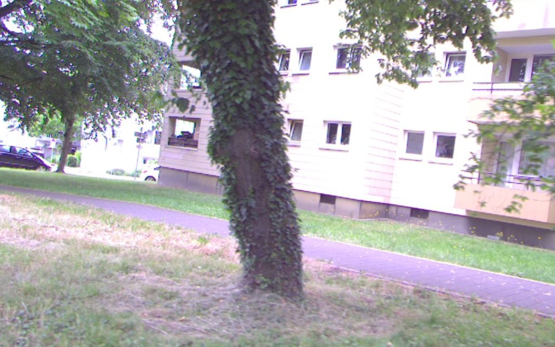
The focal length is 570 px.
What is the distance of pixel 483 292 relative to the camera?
7.44 metres

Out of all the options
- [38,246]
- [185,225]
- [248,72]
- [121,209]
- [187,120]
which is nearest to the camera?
[248,72]

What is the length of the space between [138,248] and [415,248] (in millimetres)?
5664

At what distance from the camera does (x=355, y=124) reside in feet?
64.3

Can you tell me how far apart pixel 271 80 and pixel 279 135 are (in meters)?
0.49

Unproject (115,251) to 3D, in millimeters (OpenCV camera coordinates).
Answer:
(-2068, 983, 7779)

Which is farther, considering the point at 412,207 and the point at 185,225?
the point at 412,207

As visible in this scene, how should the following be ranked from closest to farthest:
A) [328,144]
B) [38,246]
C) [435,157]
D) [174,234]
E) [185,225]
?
[38,246], [174,234], [185,225], [435,157], [328,144]

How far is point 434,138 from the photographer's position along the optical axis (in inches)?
745

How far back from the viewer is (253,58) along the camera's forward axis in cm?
513

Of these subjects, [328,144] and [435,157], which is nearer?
[435,157]

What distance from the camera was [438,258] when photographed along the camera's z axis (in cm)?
1056

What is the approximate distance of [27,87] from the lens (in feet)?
89.1

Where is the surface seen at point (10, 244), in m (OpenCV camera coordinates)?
(-3.13, 0.83, 7.32)

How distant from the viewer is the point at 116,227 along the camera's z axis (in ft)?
34.7

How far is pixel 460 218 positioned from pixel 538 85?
14748 mm

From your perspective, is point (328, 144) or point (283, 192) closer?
point (283, 192)

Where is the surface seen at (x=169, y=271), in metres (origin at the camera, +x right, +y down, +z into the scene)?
(-1.22, 1.09, 6.78)

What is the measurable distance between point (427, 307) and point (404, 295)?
58 centimetres

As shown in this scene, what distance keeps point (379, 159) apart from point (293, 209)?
46.6 ft

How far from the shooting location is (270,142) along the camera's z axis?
5209 mm

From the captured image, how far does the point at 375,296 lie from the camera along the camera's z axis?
684 centimetres

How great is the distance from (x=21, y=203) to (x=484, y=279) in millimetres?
9715
